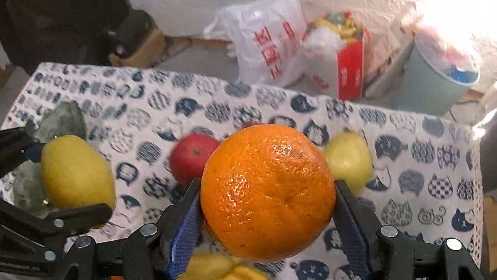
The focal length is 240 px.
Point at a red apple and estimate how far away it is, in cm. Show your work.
Pixel: (189, 155)
Edges: (177, 181), (203, 133)
Size in the image = √((203 - 177)² + (181 - 133)²) = 55 px
Physical size ≈ 6.5 cm
Distance from the camera = focal length · physical size / size in the image = 240 · 6.5 / 55 = 28.4 cm
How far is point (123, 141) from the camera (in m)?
0.319
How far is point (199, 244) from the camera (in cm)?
25.8
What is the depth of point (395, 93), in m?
0.758
